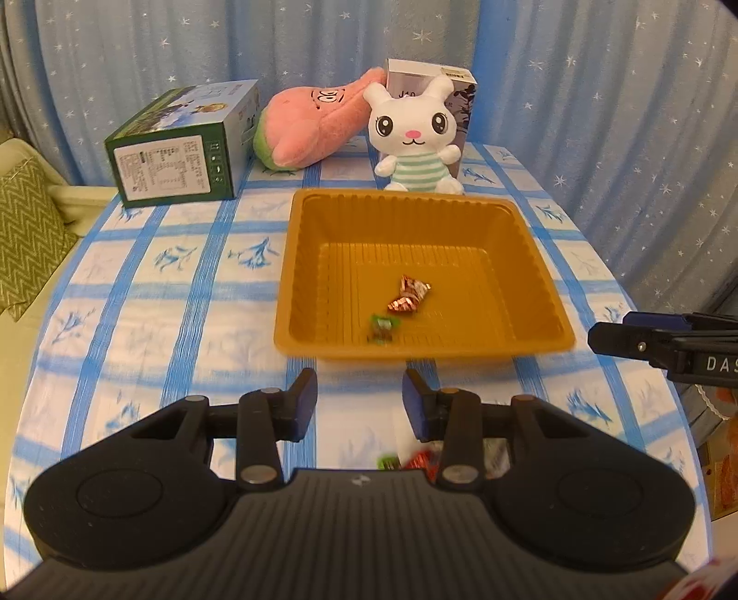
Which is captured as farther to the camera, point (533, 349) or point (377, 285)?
point (377, 285)

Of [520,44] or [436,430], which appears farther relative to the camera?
[520,44]

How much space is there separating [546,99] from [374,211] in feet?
1.789

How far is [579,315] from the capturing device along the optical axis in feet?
1.244

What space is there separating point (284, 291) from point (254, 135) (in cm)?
35.1

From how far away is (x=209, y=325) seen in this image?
13.35 inches

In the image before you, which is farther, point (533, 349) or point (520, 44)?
point (520, 44)

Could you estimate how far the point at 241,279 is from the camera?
1.251ft

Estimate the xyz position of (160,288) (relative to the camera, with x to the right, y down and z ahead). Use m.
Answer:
(-0.238, -0.004, 0.362)

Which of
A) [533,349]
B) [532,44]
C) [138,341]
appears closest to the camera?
[533,349]

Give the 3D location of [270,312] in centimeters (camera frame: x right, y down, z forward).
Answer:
(-9.5, 2.1, 35.5)

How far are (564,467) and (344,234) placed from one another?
37.9 cm

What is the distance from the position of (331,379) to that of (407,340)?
0.087m

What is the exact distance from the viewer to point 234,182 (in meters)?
0.471

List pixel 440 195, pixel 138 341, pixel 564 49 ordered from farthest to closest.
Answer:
pixel 564 49 → pixel 440 195 → pixel 138 341

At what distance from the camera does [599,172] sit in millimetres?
638

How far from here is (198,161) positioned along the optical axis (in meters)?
0.426

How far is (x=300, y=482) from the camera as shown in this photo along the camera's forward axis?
5.8 centimetres

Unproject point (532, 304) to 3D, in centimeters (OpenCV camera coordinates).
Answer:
(18.4, 1.3, 33.9)

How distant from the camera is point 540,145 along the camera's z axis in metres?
0.665

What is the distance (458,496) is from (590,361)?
382mm

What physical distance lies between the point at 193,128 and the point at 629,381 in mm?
650

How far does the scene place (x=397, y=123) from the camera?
419 mm
